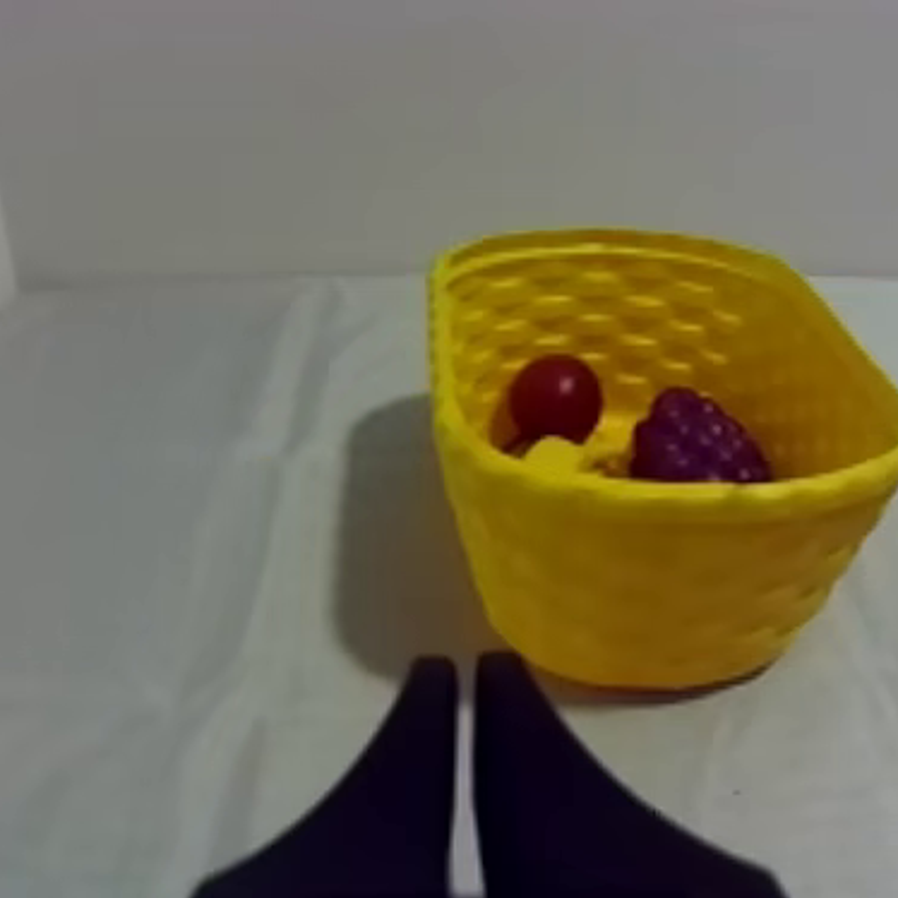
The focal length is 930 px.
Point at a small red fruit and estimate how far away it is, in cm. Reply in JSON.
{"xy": [553, 397], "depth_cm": 46.4}
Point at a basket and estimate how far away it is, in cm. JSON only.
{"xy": [654, 582], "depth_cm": 30.5}
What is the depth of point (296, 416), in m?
0.529
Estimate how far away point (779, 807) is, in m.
0.303
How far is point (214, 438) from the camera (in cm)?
51.4
